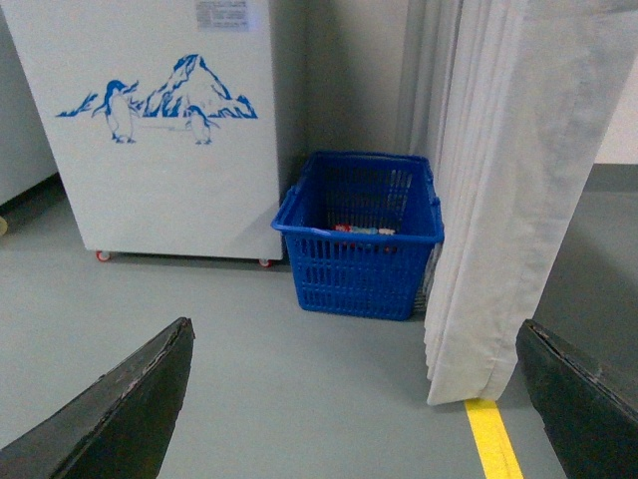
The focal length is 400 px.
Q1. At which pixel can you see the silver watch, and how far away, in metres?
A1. silver watch not found

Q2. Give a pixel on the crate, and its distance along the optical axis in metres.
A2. (359,264), 0.795 metres

